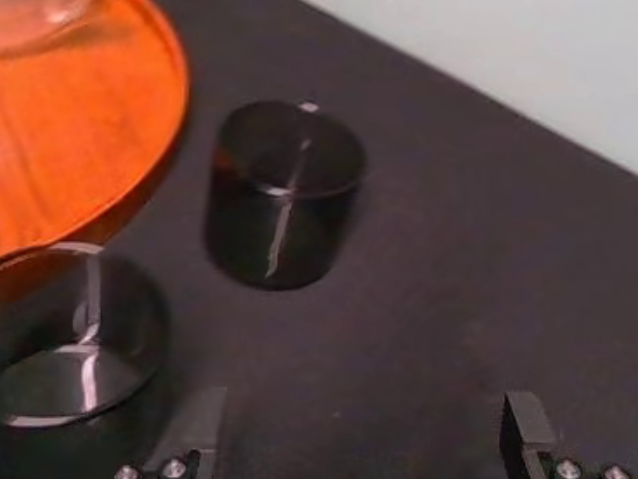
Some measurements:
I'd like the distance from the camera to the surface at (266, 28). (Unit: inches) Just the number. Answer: 18.5
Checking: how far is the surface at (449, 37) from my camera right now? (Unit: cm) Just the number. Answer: 47.8
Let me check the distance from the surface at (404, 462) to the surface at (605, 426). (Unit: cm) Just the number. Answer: 9.7
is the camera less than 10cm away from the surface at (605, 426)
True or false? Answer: false
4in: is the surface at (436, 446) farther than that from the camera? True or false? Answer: true
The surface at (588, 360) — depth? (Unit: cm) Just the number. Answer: 31.9
